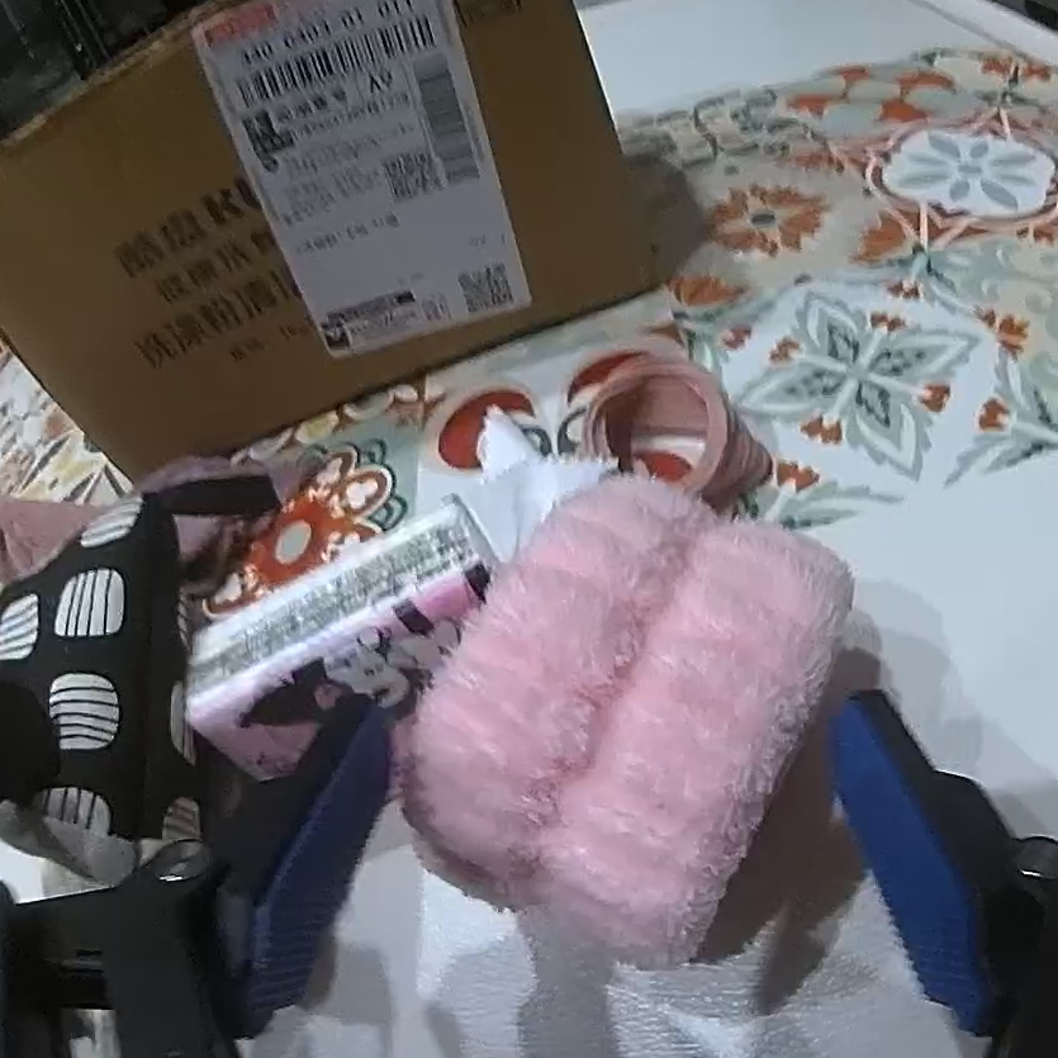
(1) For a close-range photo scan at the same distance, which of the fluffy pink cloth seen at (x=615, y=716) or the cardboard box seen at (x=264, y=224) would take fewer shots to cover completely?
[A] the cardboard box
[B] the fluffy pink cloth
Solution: [B]
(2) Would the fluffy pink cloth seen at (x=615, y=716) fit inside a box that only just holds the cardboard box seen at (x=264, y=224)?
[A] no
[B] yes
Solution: [B]
